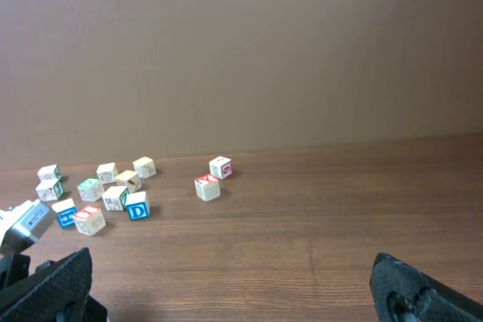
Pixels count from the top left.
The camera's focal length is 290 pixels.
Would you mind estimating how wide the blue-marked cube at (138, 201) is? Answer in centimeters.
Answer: Roughly 3.4 centimetres.
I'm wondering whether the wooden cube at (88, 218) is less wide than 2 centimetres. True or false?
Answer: false
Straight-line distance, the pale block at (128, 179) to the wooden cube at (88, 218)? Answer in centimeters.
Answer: Best guess: 11.0 centimetres.
